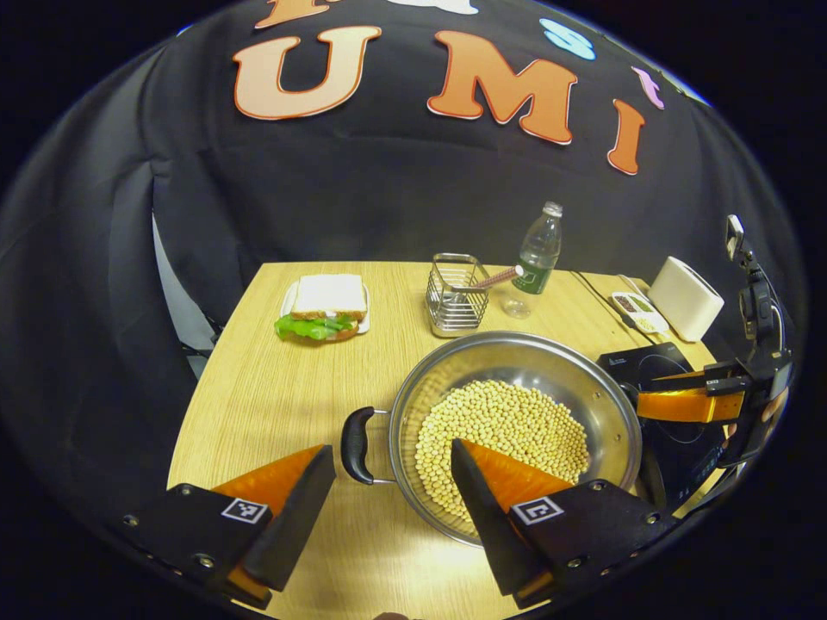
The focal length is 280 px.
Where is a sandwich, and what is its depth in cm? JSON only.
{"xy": [328, 311], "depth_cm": 34.0}
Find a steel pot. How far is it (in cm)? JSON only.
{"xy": [519, 358], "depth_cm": 29.9}
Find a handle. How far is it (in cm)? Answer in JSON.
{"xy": [355, 437], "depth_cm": 18.3}
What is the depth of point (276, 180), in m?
0.488
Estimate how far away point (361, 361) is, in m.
0.338
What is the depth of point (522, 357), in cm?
29.8
